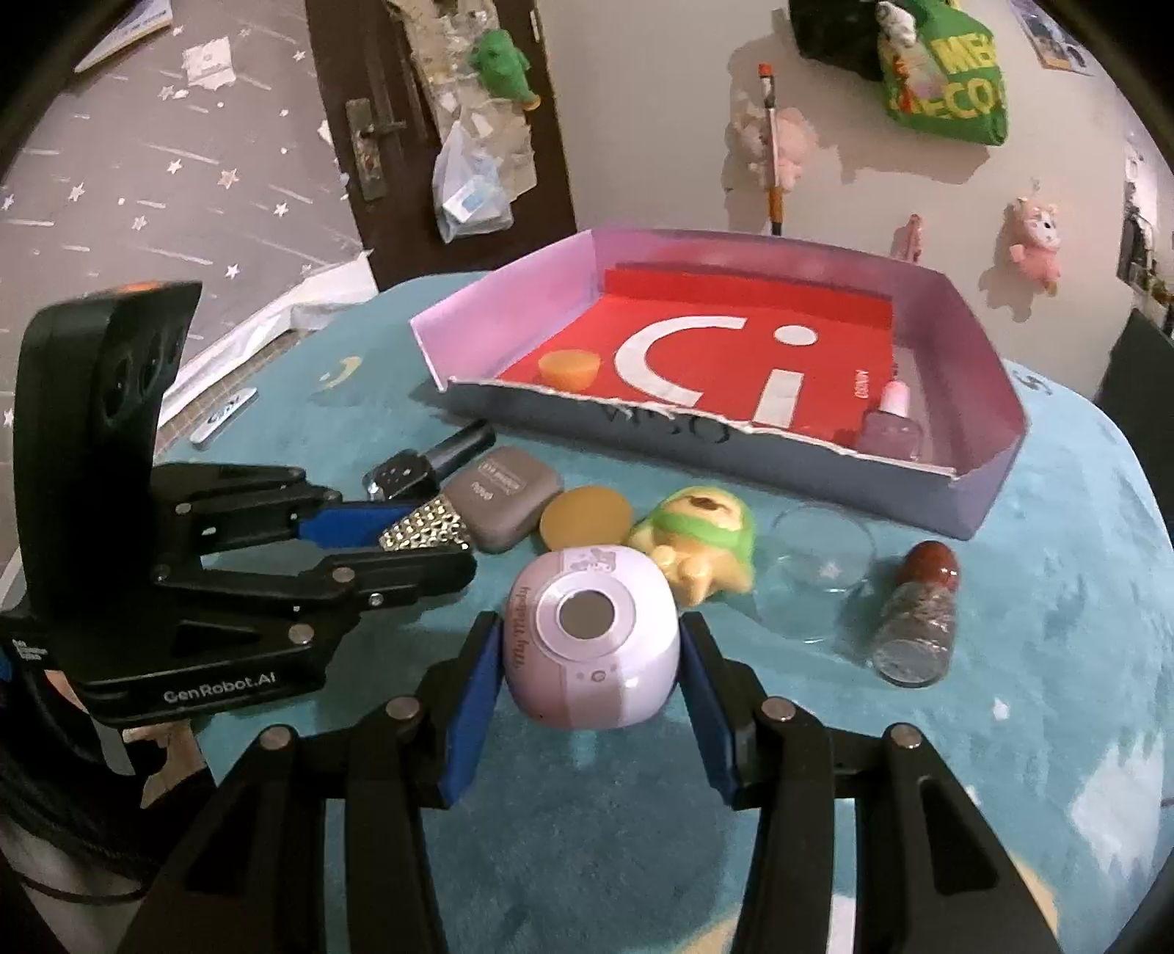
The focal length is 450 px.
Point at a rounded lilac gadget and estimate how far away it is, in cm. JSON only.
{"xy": [593, 637], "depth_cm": 10.2}
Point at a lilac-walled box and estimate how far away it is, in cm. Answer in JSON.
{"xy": [968, 409], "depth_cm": 17.4}
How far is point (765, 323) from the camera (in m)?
0.308
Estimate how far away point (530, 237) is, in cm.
115.5
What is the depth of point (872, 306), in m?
0.267
